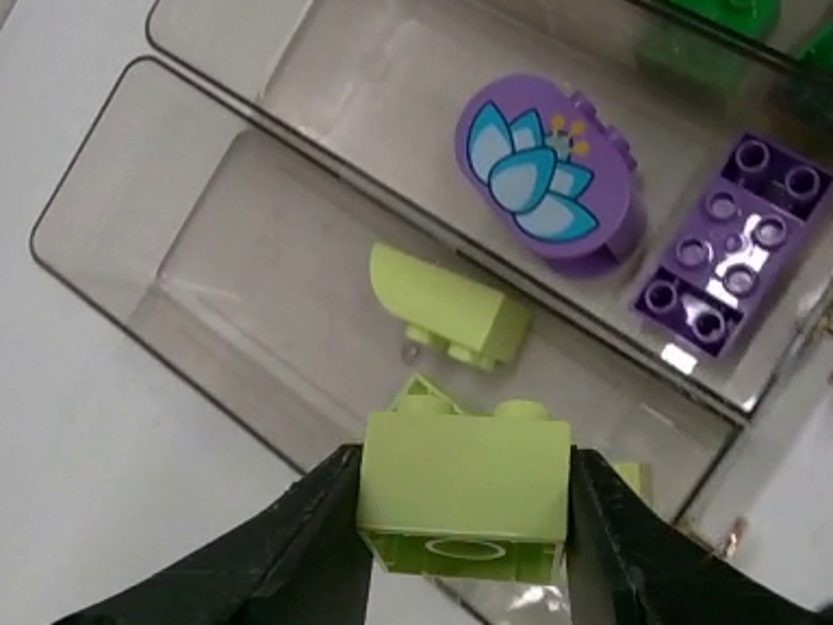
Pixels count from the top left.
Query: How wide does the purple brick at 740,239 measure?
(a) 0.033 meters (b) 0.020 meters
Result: a
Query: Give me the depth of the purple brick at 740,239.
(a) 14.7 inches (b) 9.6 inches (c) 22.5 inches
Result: b
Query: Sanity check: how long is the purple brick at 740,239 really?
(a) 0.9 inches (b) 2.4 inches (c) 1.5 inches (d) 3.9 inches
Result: b
